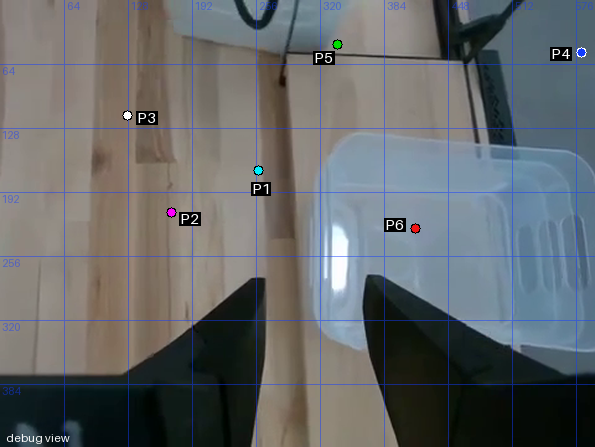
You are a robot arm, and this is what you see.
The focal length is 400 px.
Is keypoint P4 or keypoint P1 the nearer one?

keypoint P1

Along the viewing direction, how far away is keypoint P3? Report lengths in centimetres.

42.1 centimeters

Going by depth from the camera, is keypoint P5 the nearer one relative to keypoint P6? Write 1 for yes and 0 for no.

0

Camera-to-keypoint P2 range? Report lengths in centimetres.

41.1 centimeters

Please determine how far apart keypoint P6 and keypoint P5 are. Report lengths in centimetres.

24.9 centimeters

